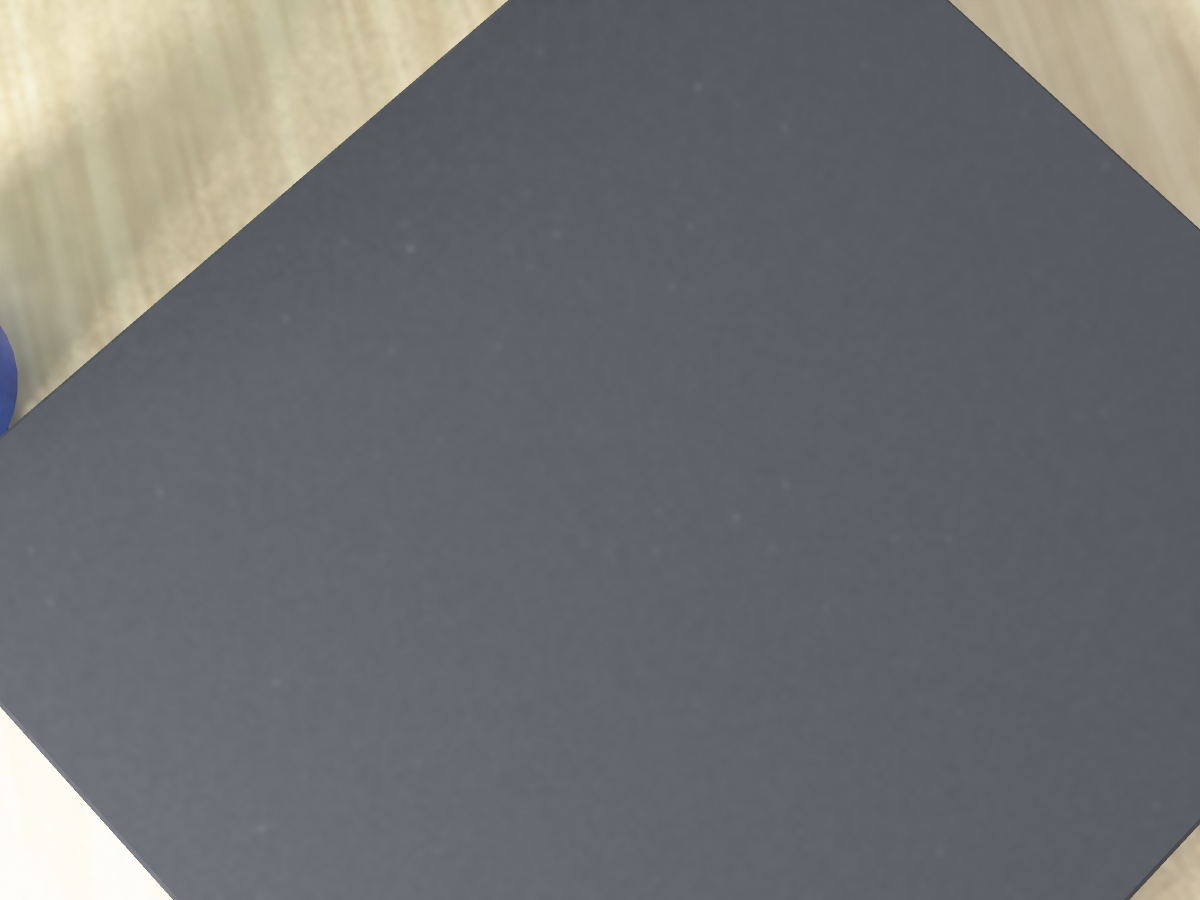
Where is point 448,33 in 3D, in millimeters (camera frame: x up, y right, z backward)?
(91, -33, -421)

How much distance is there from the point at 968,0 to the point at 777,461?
0.142 metres

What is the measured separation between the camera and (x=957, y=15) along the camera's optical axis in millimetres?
362

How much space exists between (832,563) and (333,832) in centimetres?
9.6

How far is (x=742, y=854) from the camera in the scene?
32.2 cm

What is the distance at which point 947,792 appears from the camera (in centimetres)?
32.5

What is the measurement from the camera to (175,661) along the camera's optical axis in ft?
1.075

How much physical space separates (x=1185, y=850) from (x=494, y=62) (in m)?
0.203

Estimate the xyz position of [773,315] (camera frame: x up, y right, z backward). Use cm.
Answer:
(2.4, 3.1, -34.6)

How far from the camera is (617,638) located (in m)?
0.331

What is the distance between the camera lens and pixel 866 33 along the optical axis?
1.183 ft

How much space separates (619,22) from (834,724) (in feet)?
0.443

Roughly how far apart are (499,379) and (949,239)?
8.6 centimetres

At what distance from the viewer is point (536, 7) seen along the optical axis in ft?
1.181

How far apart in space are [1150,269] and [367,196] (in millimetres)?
142

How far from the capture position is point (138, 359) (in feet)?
1.118

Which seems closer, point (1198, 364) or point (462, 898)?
point (462, 898)

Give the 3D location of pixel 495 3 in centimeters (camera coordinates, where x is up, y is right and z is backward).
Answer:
(9.8, -2.3, -42.3)

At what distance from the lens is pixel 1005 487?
33.9 centimetres
